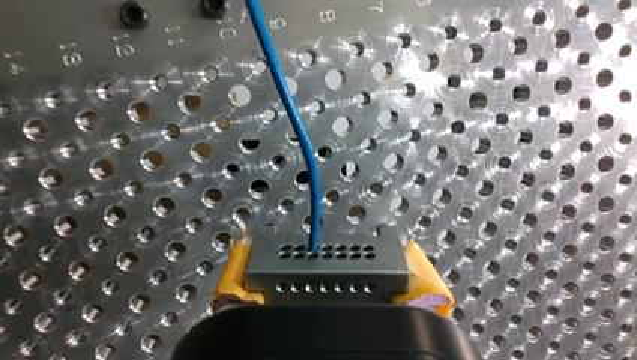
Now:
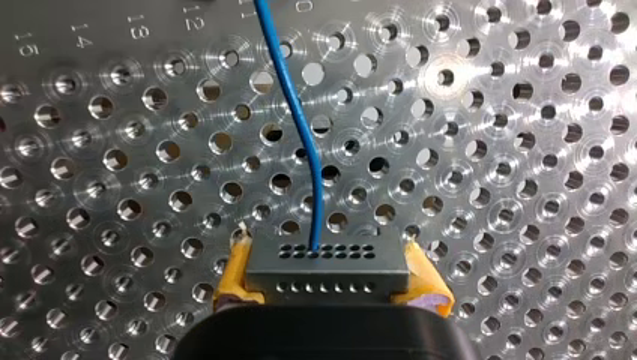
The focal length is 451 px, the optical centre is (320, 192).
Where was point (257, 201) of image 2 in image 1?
[237, 205]
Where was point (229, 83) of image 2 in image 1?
[209, 96]
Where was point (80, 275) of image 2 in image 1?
[67, 280]
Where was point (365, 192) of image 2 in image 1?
[338, 195]
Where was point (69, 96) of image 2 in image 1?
[57, 111]
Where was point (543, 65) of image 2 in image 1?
[495, 77]
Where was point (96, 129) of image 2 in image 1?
[83, 141]
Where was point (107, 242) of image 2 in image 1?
[94, 247]
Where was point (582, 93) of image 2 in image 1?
[531, 102]
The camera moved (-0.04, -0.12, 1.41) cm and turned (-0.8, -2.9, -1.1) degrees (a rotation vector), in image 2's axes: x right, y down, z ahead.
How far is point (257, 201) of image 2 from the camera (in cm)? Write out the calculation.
In image 1: (237, 205)
Lens distortion: small
With the camera's turn undone = (237, 205) rotated by (0.8, 2.9, 1.1) degrees = (260, 197)
Disparity in y = 197 - 201 = -4 px, too small to triangulate
Estimated depth: about 18.2 cm
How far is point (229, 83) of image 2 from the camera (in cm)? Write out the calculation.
In image 1: (209, 96)
Lens distortion: small
With the camera's turn undone = (209, 96) rotated by (0.8, 2.9, 1.1) degrees = (235, 89)
Disparity in x = 235 - 229 = 6 px, too small to triangulate
Estimated depth: about 17.0 cm
